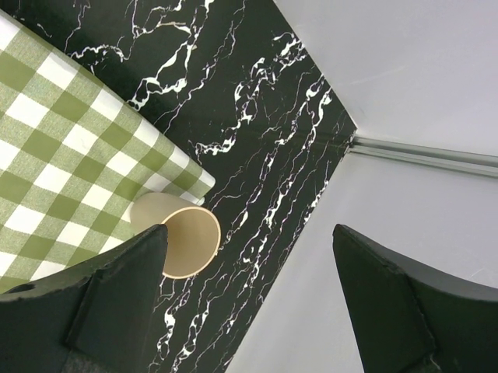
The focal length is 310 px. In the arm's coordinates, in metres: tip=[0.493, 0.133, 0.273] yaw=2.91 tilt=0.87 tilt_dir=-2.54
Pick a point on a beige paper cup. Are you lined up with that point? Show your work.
Beige paper cup: pixel (183, 236)
Spot straight below the gripper: (109, 161)
Gap right in the image: about 0.059 m
Gap up in the image: about -0.091 m
Image right, in the arm's axes = (cos(yaw), sin(yaw)) = (cos(2.91), sin(2.91)) = (-0.973, 0.230)
Image up, in the arm's axes = (-sin(yaw), cos(yaw)) = (-0.230, -0.973)
Move = gap right * image right + gap up * image up = 0.059 * (-0.973, 0.230) + (-0.091) * (-0.230, -0.973) = (-0.036, 0.102) m
Target = tip + move = (0.493, 0.133) + (-0.036, 0.102) = (0.457, 0.235) m
Distance to move = sqrt((-0.036)^2 + 0.102^2) = 0.108 m
Lined up (within 0.02 m)? 0.108 >= 0.02, so no
